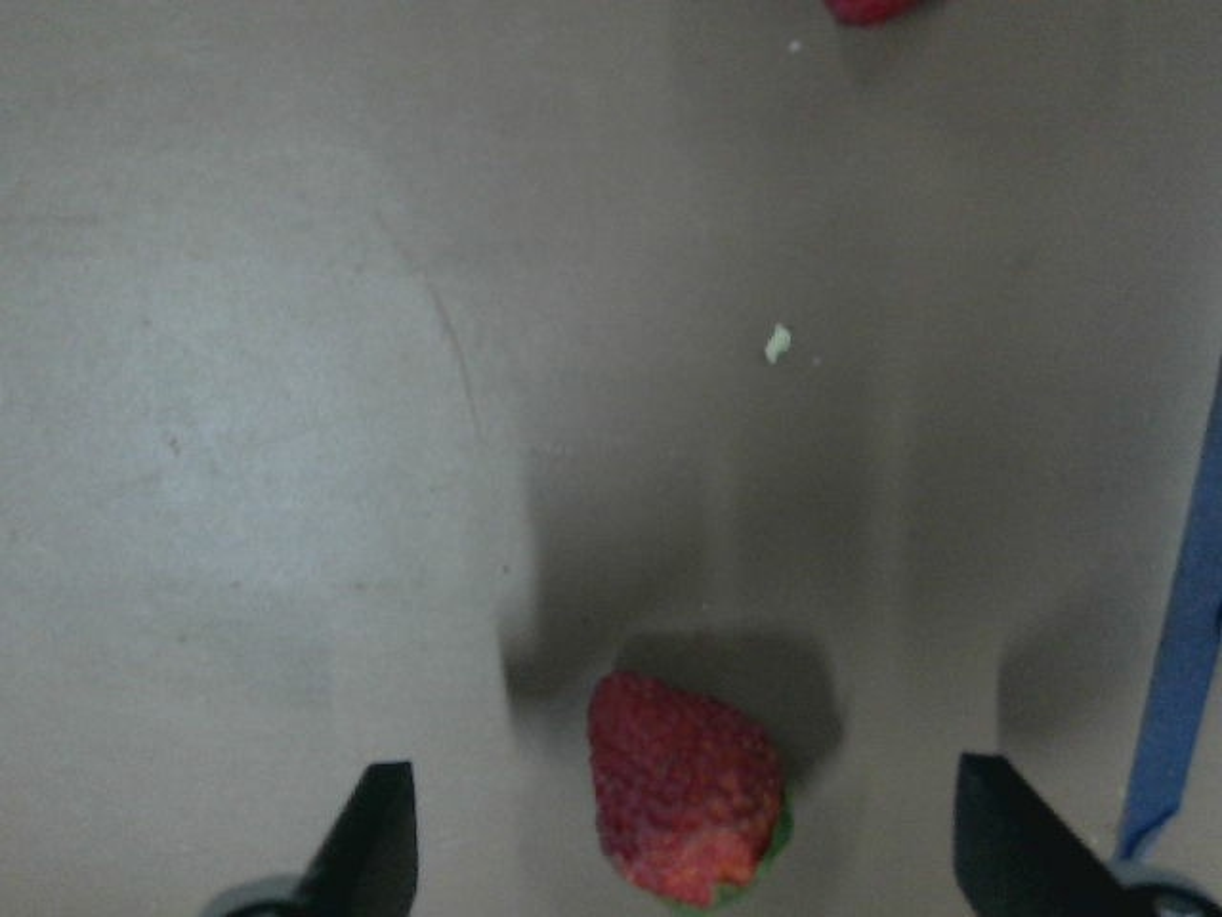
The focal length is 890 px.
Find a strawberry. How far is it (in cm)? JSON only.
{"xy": [690, 793], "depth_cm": 13.7}
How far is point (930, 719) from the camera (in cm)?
15.9
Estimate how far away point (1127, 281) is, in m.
0.133
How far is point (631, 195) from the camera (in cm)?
13.3
